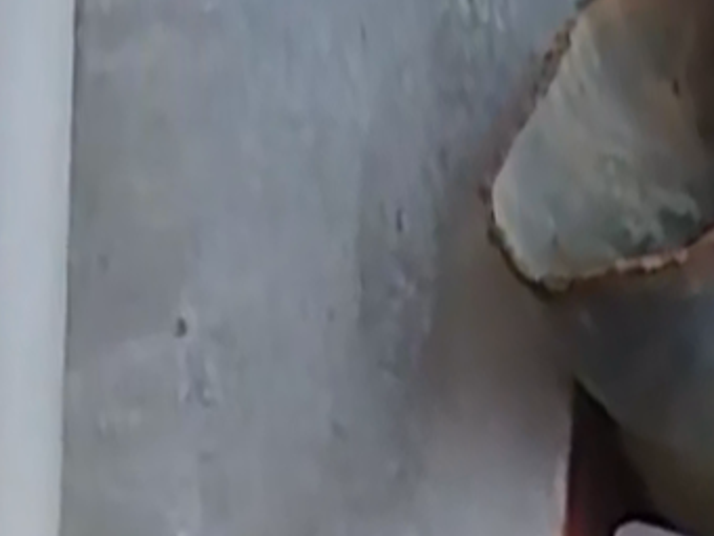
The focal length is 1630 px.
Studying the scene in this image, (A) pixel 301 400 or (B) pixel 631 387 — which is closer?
(B) pixel 631 387

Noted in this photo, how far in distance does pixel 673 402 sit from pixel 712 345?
0.087ft

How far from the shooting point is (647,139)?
48.6cm

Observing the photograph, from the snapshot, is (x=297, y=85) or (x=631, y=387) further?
(x=297, y=85)

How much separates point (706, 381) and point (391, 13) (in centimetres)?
15.2

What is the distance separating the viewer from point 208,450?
1.914 feet

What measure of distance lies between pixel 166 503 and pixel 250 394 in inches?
2.38

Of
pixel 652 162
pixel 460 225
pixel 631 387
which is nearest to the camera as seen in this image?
pixel 631 387

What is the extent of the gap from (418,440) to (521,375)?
0.138ft

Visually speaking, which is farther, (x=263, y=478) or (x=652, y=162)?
(x=263, y=478)

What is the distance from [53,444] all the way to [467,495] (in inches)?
5.56

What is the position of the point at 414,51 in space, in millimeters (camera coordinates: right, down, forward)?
(19, -71, 536)

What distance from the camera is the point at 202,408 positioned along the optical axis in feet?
1.944

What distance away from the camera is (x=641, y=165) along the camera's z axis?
48.0 cm

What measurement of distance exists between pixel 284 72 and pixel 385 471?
0.148 metres

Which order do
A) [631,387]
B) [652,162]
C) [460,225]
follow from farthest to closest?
[460,225]
[652,162]
[631,387]

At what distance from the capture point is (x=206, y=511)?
0.596 meters

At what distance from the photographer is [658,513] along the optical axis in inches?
22.83

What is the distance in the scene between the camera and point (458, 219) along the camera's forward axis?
0.539 metres

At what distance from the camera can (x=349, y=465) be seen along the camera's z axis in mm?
555

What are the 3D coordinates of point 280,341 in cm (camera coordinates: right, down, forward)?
(-2.5, 2.5, 54.7)

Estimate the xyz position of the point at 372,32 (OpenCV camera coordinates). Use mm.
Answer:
(5, -71, 498)

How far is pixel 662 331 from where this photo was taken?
411 mm
